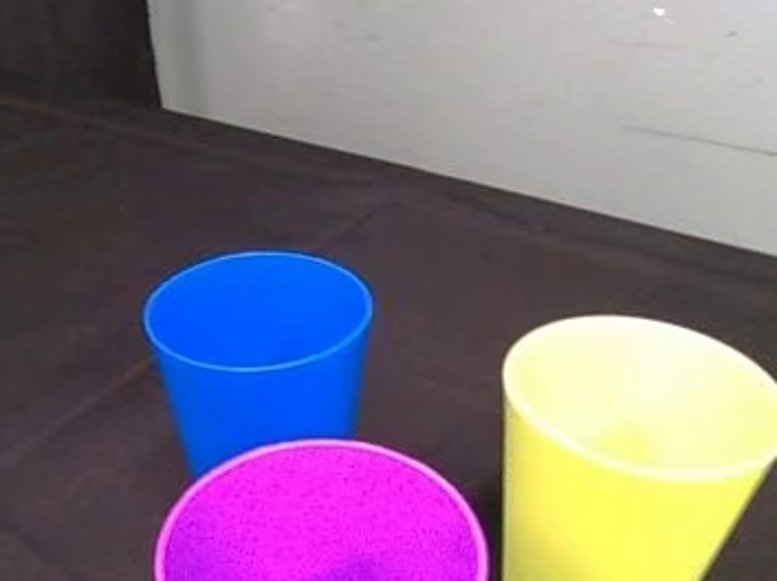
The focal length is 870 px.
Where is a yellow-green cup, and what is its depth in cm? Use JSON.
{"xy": [646, 430], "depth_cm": 23.6}
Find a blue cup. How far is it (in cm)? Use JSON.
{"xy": [258, 333], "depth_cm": 27.9}
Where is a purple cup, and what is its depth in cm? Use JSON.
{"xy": [322, 562], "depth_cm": 21.1}
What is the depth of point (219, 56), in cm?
94.6
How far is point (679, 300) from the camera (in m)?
0.39
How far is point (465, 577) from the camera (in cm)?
17.5
